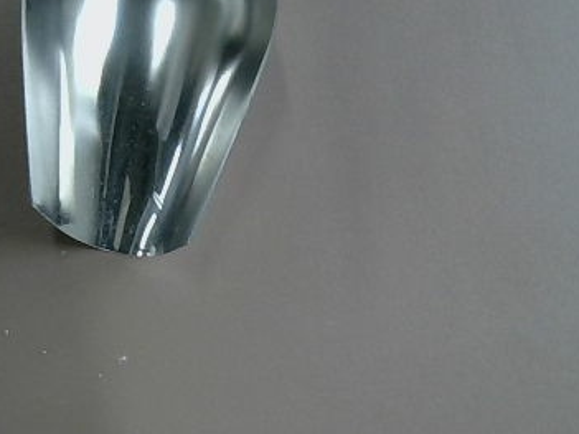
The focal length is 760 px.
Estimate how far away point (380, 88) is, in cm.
32.8
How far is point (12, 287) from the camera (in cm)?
33.7
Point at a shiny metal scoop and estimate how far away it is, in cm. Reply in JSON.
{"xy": [149, 15], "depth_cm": 30.5}
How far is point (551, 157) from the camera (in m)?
0.329
